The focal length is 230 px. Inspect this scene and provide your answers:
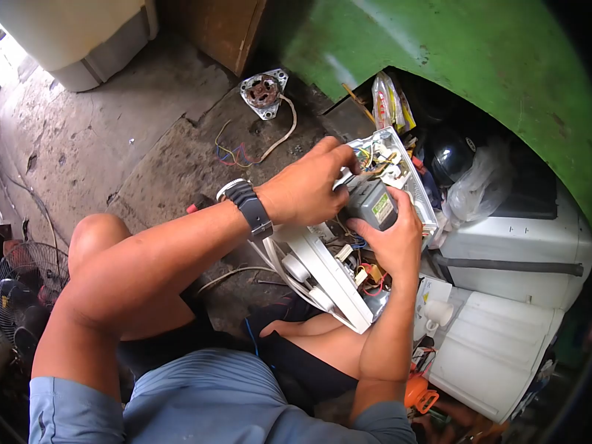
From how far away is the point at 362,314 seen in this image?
0.346 m

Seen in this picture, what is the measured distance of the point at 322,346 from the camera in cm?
46.8

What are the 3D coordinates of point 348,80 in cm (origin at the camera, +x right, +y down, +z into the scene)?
(16.1, -39.5, 54.2)

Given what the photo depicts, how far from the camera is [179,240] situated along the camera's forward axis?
0.183 meters

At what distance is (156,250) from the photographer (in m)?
0.172

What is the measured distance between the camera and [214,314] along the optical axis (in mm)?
688

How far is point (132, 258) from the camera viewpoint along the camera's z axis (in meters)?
0.161

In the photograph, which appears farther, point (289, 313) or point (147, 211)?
point (289, 313)

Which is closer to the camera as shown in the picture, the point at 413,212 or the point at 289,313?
the point at 413,212

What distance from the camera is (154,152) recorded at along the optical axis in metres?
0.588

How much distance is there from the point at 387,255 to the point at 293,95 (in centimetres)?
69.3

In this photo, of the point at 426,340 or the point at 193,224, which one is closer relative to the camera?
the point at 193,224

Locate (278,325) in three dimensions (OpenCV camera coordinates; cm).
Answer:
(-4.4, 29.8, 60.4)

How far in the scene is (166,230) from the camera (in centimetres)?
18.7

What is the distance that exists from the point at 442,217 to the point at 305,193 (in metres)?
0.726

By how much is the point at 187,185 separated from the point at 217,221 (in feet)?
1.696

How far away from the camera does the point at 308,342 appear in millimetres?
500

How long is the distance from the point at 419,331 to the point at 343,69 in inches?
37.53

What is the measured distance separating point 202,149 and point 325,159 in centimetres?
54.6

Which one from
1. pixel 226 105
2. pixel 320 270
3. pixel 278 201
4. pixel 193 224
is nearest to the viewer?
pixel 193 224

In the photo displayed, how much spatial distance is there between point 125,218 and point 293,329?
0.608 meters

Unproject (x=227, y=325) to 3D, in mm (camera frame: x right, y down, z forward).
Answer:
(-231, 361, 710)

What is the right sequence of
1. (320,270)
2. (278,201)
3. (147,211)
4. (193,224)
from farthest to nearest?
(147,211) → (320,270) → (278,201) → (193,224)
